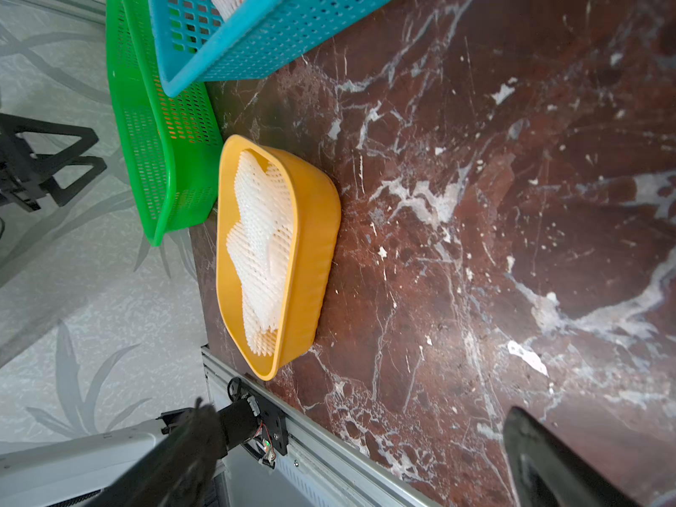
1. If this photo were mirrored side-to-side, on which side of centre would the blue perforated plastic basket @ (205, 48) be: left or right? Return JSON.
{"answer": "right"}
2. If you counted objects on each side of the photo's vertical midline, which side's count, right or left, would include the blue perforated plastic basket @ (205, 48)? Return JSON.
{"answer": "left"}
